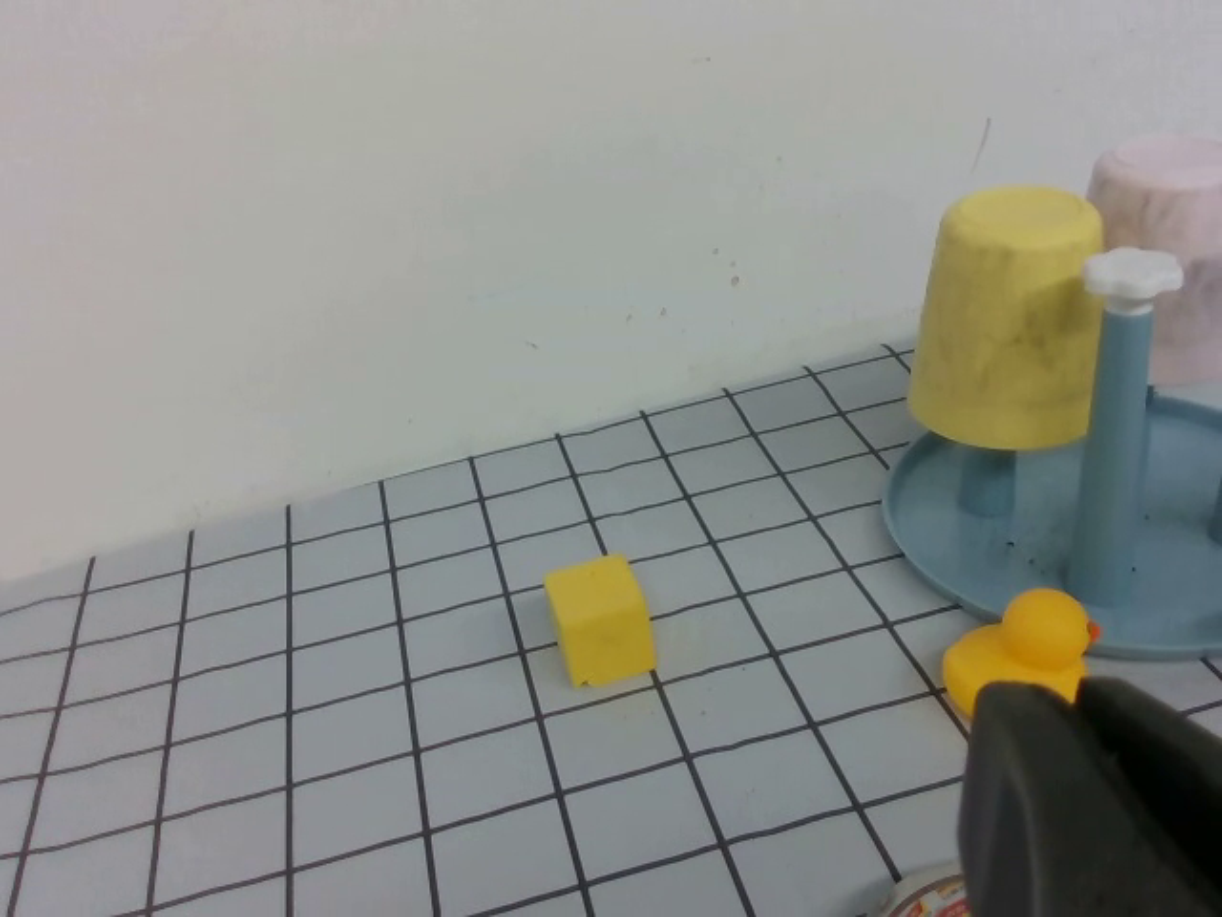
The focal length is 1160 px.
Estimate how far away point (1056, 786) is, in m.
0.091
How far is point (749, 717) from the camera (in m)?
0.442
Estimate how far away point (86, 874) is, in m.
0.421
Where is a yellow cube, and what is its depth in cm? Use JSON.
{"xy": [600, 612], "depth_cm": 45.0}
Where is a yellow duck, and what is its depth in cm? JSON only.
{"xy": [1045, 631], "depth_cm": 39.7}
